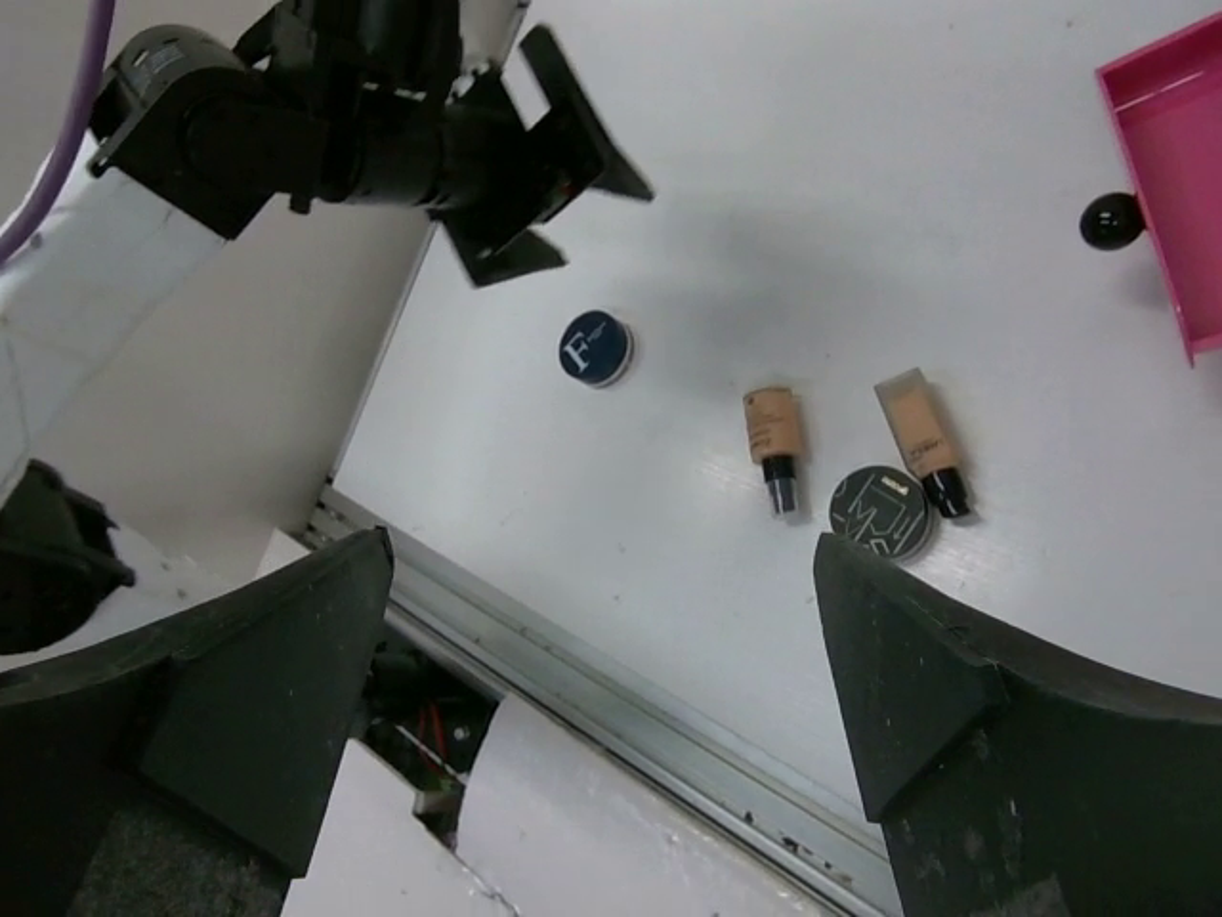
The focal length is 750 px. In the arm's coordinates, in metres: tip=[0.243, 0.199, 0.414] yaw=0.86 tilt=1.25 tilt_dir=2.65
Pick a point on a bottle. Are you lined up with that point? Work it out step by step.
Bottle: pixel (772, 440)
Spot straight below the gripper: (966, 649)
Error right in the picture ≈ -0.103 m
Error up in the picture ≈ 0.145 m
Picture right, in the arm's axes = (cos(yaw), sin(yaw)) = (cos(0.86), sin(0.86)) = (0.652, 0.758)
Picture up, in the arm's axes = (-sin(yaw), cos(yaw)) = (-0.758, 0.652)
Move = error right * picture right + error up * picture up = -0.103 * (0.652, 0.758) + 0.145 * (-0.758, 0.652) = (-0.177, 0.016) m
Target = tip + move = (0.243, 0.199) + (-0.177, 0.016) = (0.066, 0.215) m
Distance to move = sqrt((-0.177)^2 + 0.016^2) = 0.178 m
Lined up (within 0.02 m)? 0.178 >= 0.02, so no
